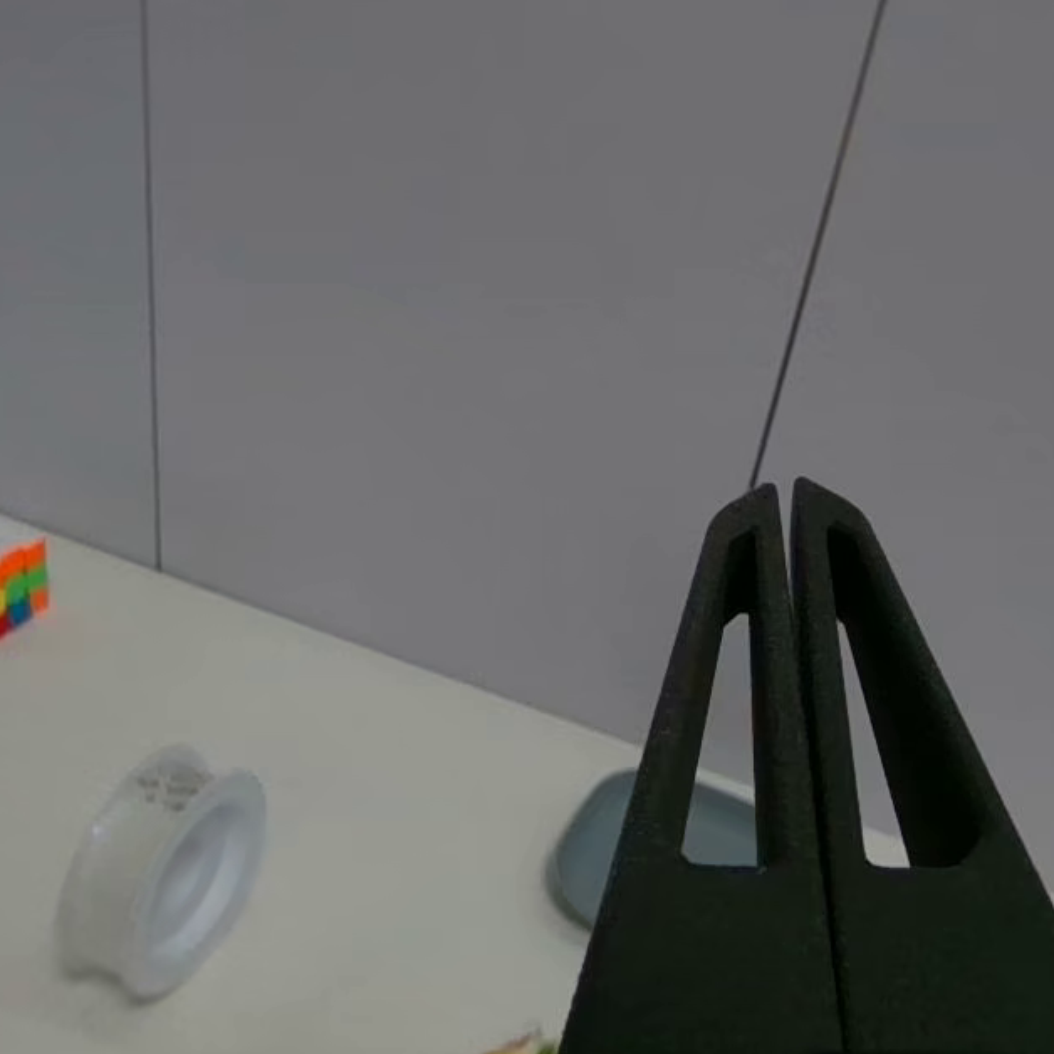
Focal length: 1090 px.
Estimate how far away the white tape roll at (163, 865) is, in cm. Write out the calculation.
Real span ≈ 9.4 cm
Edges: (116, 977), (209, 769)
Span in the image = sqrt((209 - 116)^2 + (977 - 769)^2) = 228 px
Distance = focal length * real span / span in the image = 1090 * 9.4 / 228 = 44.9 cm
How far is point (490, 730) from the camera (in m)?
0.718
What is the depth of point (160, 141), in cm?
63.3
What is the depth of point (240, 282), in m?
0.661
